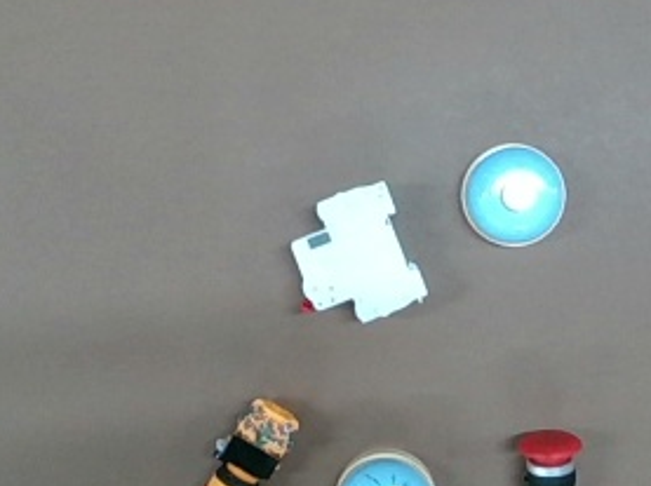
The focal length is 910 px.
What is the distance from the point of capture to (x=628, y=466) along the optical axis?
566mm

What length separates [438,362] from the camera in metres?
0.575

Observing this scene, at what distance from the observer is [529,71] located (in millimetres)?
562

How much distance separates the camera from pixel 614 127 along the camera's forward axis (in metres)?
0.559

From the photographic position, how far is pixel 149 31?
1.916 feet

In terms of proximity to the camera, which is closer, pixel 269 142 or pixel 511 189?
pixel 511 189

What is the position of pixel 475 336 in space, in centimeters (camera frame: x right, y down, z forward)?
(9.5, 5.9, 57.2)

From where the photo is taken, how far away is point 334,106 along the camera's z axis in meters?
0.575

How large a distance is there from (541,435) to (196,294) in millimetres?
234

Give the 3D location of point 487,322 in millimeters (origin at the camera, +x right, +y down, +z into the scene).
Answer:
(103, 50, 571)

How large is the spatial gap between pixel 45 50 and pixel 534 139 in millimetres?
317

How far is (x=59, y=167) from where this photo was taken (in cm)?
59.2

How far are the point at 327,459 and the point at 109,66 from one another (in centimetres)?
28.5

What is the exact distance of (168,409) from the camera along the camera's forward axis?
0.591 metres

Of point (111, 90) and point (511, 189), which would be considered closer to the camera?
point (511, 189)

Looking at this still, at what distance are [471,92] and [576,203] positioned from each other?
96 mm

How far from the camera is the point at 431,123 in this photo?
22.42 inches

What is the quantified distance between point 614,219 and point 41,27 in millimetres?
385

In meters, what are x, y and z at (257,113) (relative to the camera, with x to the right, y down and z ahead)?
(-0.043, -0.082, 0.579)

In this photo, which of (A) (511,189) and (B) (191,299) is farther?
(B) (191,299)

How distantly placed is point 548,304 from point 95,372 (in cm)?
29.1
